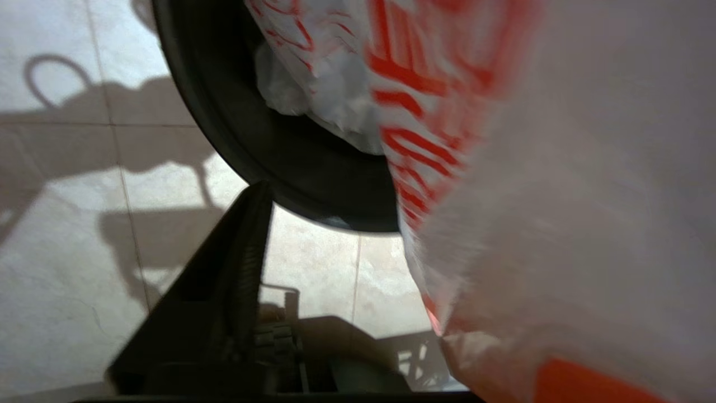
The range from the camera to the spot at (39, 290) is 0.458 meters.
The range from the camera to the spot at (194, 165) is 0.447 meters.
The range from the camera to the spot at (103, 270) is 0.469 meters.
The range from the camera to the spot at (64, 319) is 0.480 meters.
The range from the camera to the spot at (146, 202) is 0.449 meters.
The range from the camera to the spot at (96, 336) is 0.502 meters.
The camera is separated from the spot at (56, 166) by 0.406 meters.
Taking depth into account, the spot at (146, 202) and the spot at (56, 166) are 0.096 meters apart.
